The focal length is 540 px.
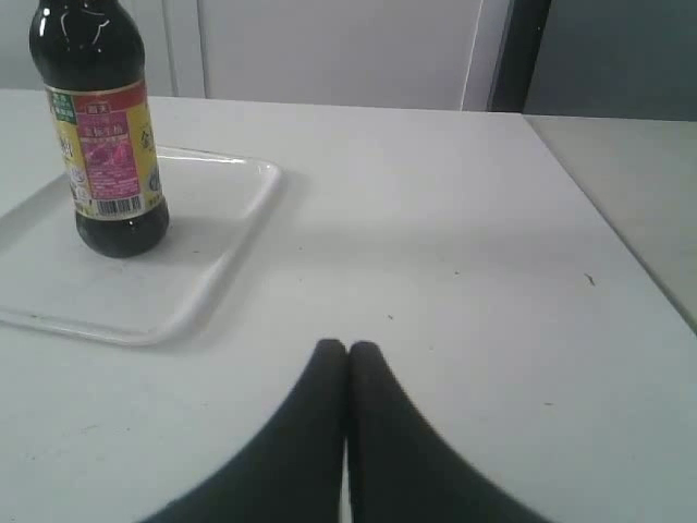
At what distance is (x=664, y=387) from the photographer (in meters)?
0.335

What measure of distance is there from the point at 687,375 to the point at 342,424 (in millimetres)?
338

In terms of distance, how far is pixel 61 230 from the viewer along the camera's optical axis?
1.445 ft

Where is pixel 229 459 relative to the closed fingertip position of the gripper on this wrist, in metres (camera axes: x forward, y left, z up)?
(0.157, 0.060, -0.081)

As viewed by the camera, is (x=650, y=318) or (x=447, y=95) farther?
(x=447, y=95)

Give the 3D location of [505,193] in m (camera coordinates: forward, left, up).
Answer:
(0.536, -0.159, 0.045)

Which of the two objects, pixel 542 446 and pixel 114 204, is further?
pixel 114 204

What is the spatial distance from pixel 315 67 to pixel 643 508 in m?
0.941

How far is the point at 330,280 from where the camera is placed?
0.406 m

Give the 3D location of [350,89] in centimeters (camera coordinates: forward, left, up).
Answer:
(107.9, -0.7, 29.9)

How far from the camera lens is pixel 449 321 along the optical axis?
0.374m

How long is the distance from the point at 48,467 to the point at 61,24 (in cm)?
24.7

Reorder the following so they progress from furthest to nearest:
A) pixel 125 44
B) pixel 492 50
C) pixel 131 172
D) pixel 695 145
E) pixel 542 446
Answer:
pixel 492 50
pixel 695 145
pixel 131 172
pixel 125 44
pixel 542 446

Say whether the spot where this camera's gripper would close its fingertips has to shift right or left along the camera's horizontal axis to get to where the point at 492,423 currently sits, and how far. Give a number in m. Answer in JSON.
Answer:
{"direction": "right", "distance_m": 0.083}

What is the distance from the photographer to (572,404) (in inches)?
12.57

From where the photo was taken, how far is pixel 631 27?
3.065ft

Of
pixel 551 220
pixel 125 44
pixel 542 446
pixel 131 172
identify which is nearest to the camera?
pixel 542 446

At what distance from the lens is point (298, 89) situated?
42.62 inches

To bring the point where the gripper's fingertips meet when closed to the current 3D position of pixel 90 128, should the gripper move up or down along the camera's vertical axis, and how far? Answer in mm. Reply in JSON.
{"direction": "up", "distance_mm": 103}

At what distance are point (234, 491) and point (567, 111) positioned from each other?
1.078 m

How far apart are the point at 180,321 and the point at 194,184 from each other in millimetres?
191

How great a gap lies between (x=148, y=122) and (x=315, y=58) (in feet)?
2.376

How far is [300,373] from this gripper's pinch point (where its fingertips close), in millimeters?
217

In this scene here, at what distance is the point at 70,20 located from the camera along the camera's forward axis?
0.321 m

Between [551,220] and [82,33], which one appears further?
[551,220]

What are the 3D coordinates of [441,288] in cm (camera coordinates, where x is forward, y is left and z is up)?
(40.5, -7.2, -3.7)

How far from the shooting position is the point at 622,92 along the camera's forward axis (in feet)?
3.254
